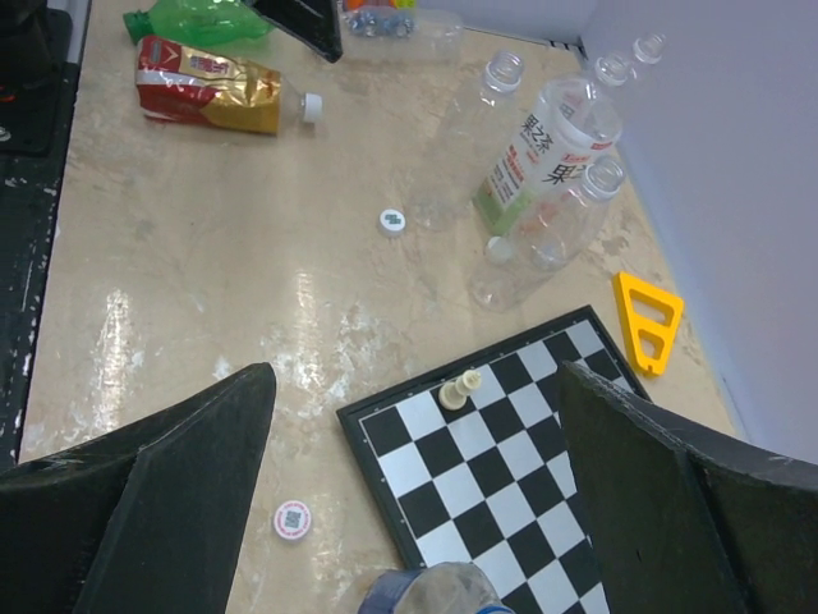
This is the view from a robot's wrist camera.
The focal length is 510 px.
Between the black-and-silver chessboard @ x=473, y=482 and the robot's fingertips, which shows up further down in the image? The black-and-silver chessboard @ x=473, y=482
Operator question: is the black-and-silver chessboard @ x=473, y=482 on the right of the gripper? Yep
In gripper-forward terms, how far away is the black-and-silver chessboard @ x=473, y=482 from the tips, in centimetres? 8.5 cm
